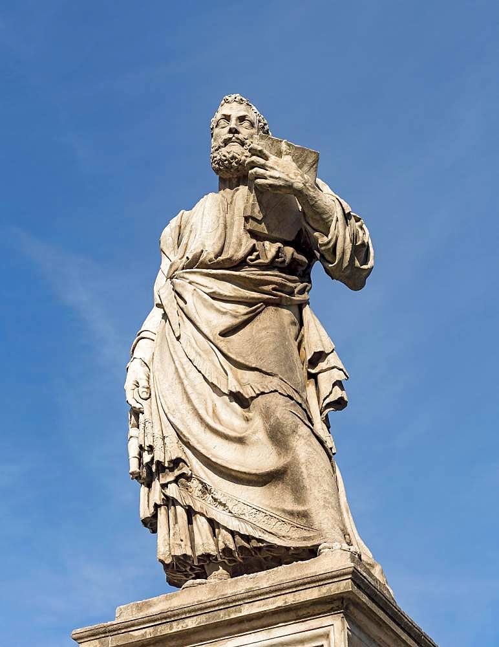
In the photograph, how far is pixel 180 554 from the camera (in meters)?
9.02

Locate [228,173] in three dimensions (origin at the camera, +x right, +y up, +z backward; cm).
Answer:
(-19, 135, -1074)

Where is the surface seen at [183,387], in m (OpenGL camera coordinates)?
(-0.53, -0.52, -9.63)

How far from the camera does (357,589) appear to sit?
8.02 metres

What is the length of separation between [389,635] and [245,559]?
1201mm

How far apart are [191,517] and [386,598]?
5.48ft

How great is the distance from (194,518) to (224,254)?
2368 mm

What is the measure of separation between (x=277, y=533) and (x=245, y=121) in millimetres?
3950

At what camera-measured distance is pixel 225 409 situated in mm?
9398

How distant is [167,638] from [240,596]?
66 cm

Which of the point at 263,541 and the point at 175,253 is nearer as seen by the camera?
the point at 263,541

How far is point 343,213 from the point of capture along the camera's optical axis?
33.6 ft

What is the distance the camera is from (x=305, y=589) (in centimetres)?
806

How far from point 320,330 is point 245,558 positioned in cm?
225

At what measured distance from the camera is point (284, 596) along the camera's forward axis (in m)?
8.14

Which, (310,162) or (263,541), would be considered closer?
(263,541)

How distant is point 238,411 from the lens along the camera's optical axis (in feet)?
30.8

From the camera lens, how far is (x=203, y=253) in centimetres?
1025

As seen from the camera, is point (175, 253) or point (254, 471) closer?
point (254, 471)

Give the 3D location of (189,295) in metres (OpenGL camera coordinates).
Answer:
(-0.51, 0.24, -10.07)

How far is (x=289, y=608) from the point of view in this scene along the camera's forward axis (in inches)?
319
